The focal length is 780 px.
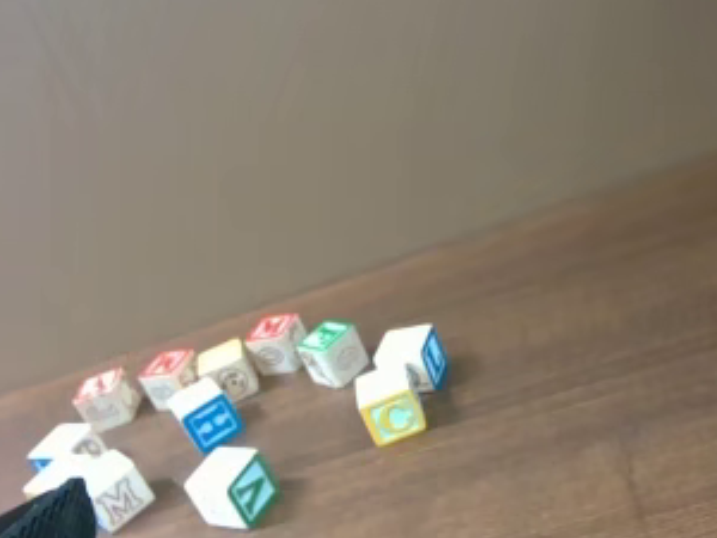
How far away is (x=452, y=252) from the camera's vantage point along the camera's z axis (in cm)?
61.5

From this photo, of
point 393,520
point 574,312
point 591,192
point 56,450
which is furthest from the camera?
point 591,192

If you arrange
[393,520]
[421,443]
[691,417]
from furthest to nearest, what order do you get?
[421,443] > [393,520] > [691,417]

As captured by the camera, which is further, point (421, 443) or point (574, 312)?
point (574, 312)

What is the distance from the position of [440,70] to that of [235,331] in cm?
26.7

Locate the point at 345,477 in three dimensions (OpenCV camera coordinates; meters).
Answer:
(-0.005, 0.111, 0.422)

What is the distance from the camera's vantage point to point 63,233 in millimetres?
653

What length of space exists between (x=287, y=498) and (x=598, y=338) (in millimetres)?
194

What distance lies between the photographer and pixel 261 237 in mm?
647

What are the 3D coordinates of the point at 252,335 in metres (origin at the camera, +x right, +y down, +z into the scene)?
(-0.070, 0.045, 0.549)

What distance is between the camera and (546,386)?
0.419 metres

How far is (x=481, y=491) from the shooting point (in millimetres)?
370

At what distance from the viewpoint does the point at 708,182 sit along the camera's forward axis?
1.803 feet

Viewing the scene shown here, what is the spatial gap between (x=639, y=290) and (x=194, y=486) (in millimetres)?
280

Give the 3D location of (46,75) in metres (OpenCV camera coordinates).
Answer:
(-0.223, -0.141, 0.595)

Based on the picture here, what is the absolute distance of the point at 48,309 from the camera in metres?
0.684

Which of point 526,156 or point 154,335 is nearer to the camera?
point 526,156

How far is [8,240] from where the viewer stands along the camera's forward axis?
657 mm

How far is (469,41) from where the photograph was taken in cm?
56.9

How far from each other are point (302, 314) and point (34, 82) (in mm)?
259

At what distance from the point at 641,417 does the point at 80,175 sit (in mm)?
461

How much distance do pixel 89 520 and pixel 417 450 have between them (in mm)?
329

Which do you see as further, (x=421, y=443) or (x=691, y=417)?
(x=421, y=443)
